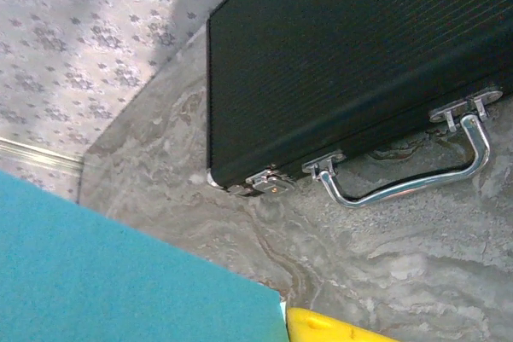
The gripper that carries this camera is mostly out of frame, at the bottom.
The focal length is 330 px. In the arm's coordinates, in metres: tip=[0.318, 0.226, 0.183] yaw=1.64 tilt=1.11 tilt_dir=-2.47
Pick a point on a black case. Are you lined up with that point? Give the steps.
Black case: pixel (314, 76)
Spot straight below the gripper: (454, 327)
Error right in the image: about -0.026 m
Error up in the image: about 0.163 m
Image right, in the arm's axes = (cos(yaw), sin(yaw)) = (cos(1.64), sin(1.64)) = (-0.069, 0.998)
Image up, in the arm's axes = (-sin(yaw), cos(yaw)) = (-0.998, -0.069)
Move = error right * image right + error up * image up = -0.026 * (-0.069, 0.998) + 0.163 * (-0.998, -0.069) = (-0.161, -0.037) m
New position = tip + move = (0.318, 0.226) + (-0.161, -0.037) = (0.157, 0.189) m
Distance to move = sqrt((-0.161)^2 + (-0.037)^2) = 0.165 m
Lined up (within 0.02 m)? 0.165 >= 0.02, so no
